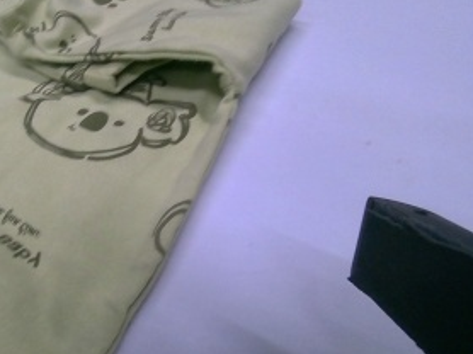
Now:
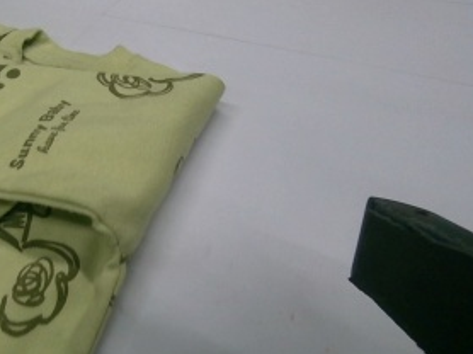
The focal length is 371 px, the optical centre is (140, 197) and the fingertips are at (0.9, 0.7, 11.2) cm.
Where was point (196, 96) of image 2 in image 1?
[281, 2]
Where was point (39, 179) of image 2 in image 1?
[169, 42]
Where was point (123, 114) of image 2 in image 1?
[223, 12]
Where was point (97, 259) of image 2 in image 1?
[210, 105]
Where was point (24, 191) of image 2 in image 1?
[158, 49]
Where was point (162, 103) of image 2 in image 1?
[254, 5]
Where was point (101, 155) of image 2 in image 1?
[213, 31]
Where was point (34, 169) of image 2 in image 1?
[163, 38]
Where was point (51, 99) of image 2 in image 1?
[161, 8]
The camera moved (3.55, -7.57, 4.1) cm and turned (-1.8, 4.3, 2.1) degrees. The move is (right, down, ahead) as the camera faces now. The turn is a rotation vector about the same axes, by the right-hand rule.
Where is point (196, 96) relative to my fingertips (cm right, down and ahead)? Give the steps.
Match in image 1: (281, 2)
Lens distortion: small
Without the rotation = (281, 2) rotated by (1.8, -4.3, -2.1) degrees = (245, -13)
Disparity in y = -13 - 96 = -109 px
Pixels from centre = -13 - 197 = -210 px
Depth = (focal length × move down - pixels from centre × move ahead) / disparity = (371 × (-7.57) - (-210) × 4.1) / (-109) = (-2808.47 - (-861)) / (-109) = -1947.47 / (-109) = 17.9 cm
Right of the camera = (x - centre x) × depth / focal length = (196 - 140) × 17.9 / 371 = 2.7 cm
Down from the camera = (y - centre y) × depth / focal length = (96 - 197) × 17.9 / 371 = -4.9 cm
Offset = (right, down, depth) - fingertips = (2.7, -4.9, 17.9) - (0.9, 0.7, 11.2) = (1.8, -5.6, 6.7) cm
Between the fingers? no
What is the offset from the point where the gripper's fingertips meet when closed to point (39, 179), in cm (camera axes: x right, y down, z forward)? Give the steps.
Match in image 1: (169, 42)
Lens distortion: small
Without the rotation = (169, 42) rotated by (1.8, -4.3, -2.1) degrees = (135, 28)
Disparity in y = 28 - 179 = -151 px
Pixels from centre = 28 - 197 = -169 px
Depth = (focal length × move down - pixels from centre × move ahead) / disparity = (371 × (-7.57) - (-169) × 4.1) / (-151) = (-2808.47 - (-692.9)) / (-151) = -2115.57 / (-151) = 14.0 cm
Right of the camera = (x - centre x) × depth / focal length = (39 - 140) × 14.0 / 371 = -3.8 cm
Down from the camera = (y - centre y) × depth / focal length = (179 - 197) × 14.0 / 371 = -0.7 cm
Offset = (right, down, depth) - fingertips = (-3.8, -0.7, 14.0) - (0.9, 0.7, 11.2) = (-4.7, -1.4, 2.8) cm
Between the fingers? no
